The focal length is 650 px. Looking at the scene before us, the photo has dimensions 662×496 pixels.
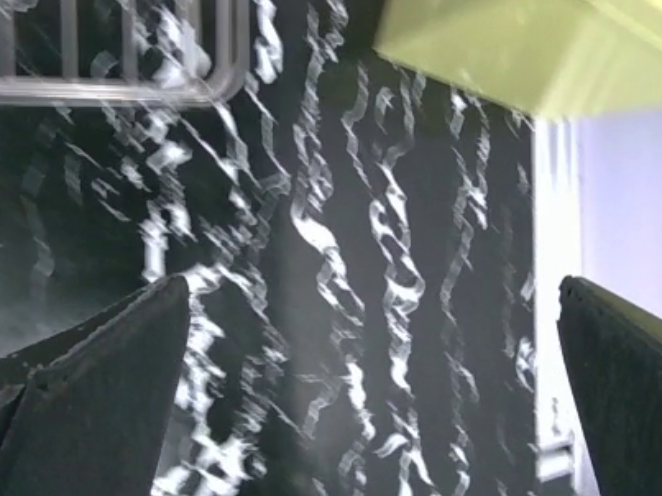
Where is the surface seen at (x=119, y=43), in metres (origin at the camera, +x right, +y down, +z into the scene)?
(-0.121, -0.118, 0.371)

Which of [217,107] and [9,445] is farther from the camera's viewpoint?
[217,107]

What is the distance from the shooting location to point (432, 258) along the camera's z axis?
457 mm

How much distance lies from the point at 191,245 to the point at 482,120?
225 mm

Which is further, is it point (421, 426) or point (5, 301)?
point (421, 426)

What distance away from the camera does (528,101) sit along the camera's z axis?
0.443 meters

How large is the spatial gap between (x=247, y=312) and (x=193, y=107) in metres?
0.131

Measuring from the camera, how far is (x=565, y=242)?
0.501 meters

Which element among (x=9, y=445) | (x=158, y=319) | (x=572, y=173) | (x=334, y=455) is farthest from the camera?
(x=572, y=173)

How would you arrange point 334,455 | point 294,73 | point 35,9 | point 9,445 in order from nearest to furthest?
1. point 9,445
2. point 35,9
3. point 294,73
4. point 334,455

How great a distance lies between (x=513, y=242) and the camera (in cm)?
48.1

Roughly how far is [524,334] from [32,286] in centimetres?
34.1

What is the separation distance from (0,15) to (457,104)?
0.947 ft

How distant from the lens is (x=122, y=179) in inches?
14.94

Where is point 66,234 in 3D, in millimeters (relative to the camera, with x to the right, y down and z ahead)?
(-148, -8, 372)

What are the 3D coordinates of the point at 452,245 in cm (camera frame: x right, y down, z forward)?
(8.8, -0.2, 46.2)

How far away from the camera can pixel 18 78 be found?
355mm

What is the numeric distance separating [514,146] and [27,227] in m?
0.331

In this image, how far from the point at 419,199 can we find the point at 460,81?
8.8 cm

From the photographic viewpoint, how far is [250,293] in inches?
16.23

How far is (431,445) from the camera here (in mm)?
470

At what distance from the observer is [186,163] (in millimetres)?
391

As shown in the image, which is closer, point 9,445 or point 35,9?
point 9,445
